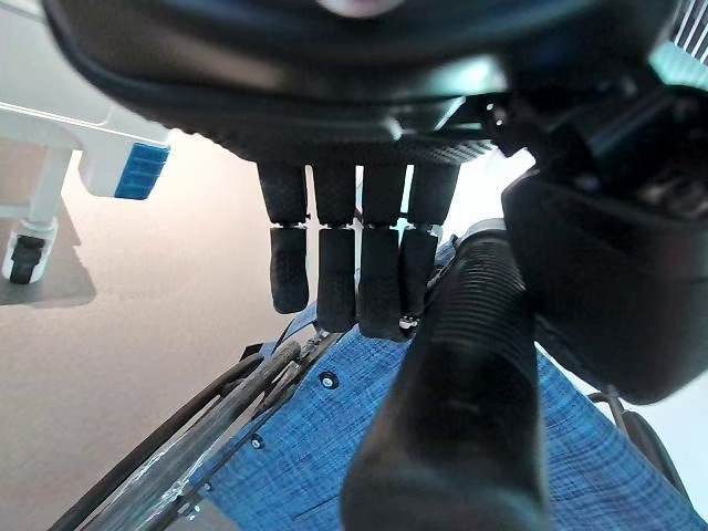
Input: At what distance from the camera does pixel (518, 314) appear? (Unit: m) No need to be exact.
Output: 0.07 meters
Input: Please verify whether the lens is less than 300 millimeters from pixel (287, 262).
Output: yes
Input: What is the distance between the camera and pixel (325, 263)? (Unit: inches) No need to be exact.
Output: 5 inches
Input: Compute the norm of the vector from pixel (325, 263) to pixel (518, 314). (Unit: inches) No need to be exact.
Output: 3 inches
